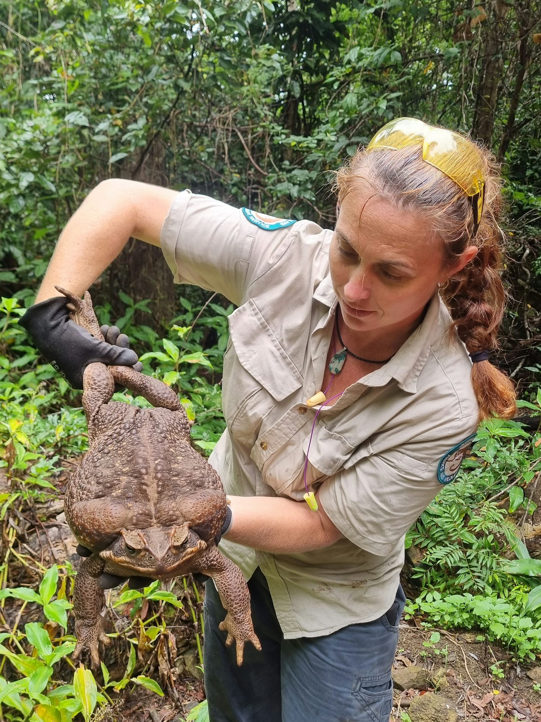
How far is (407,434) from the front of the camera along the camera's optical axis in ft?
6.48

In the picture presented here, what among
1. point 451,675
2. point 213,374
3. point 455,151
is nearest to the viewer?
point 455,151

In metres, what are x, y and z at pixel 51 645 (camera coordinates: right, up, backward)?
(-0.86, -1.11, -2.25)

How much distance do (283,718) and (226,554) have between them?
64cm

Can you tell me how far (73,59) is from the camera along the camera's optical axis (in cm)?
511

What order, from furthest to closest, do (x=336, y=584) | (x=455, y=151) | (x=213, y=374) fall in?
(x=213, y=374) → (x=336, y=584) → (x=455, y=151)

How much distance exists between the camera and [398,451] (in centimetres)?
199

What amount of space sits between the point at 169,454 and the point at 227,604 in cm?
59

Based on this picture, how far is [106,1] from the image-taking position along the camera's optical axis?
4.79m

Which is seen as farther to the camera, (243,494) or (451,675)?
(451,675)

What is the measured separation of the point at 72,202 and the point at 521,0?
4.79m

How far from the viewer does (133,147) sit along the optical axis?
486cm

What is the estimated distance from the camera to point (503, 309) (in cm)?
214

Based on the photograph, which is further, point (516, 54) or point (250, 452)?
point (516, 54)

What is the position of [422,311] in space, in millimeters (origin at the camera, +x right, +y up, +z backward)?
(540, 175, -2035)

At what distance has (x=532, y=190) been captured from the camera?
6213 millimetres

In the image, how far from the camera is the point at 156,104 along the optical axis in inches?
195

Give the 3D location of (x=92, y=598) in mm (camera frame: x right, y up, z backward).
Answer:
(-528, -702, -1698)

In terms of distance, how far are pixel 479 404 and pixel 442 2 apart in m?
5.34

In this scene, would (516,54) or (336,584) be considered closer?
(336,584)

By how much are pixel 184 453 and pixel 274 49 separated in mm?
5306

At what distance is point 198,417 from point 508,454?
2332mm

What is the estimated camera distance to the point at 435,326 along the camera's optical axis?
2.02 meters
